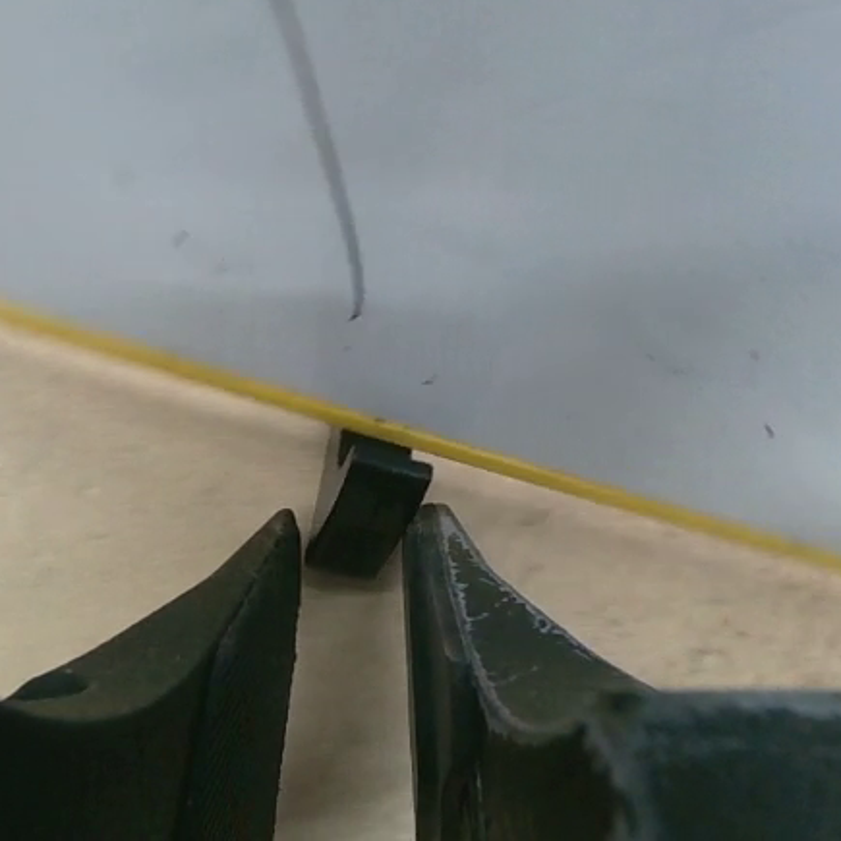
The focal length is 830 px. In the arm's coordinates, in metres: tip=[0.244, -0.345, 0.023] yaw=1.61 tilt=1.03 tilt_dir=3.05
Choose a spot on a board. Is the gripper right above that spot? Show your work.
Board: pixel (687, 211)
Spot straight below the gripper: (362, 520)
Offset right in the picture ~ 0.072 m
Offset up in the picture ~ 0.067 m
Picture right, in the arm's axes = (cos(yaw), sin(yaw)) = (cos(1.61), sin(1.61)) = (-0.039, 0.999)
Picture up, in the arm's axes = (-sin(yaw), cos(yaw)) = (-0.999, -0.039)
Move = offset right * picture right + offset up * picture up = 0.072 * (-0.039, 0.999) + 0.067 * (-0.999, -0.039) = (-0.070, 0.069) m
Goal = tip + move = (0.244, -0.345) + (-0.070, 0.069) = (0.174, -0.276) m
Length of the move = sqrt((-0.070)**2 + 0.069**2) = 0.098 m
Lined up (within 0.02 m)? 0.098 >= 0.02, so no
